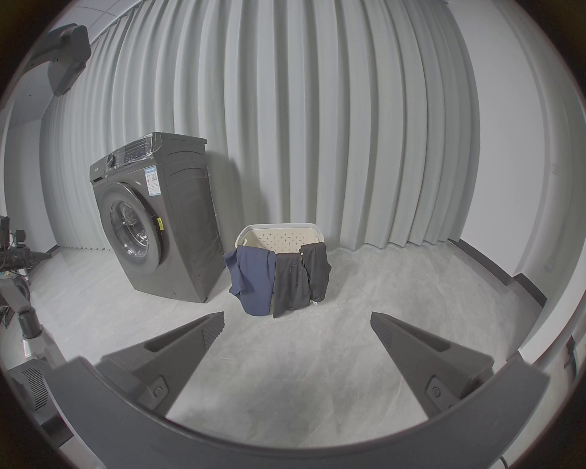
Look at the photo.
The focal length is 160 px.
> Grasp planning: width of the blue garment? Round it. Reply in plain English.
That'd be about 17 cm.
> The grey washing machine is how far from the camera? Round it. Reply in plain English.
It's about 47 cm away.
> Which lies at a shorter distance from the camera: the blue garment or the basket at <277, 237>? Reply in plain English.
The blue garment, it seems.
> So how far is the grey washing machine at <151, 186> from the basket at <277, 237>? Round it. Reply in plain English.
About 64 cm.
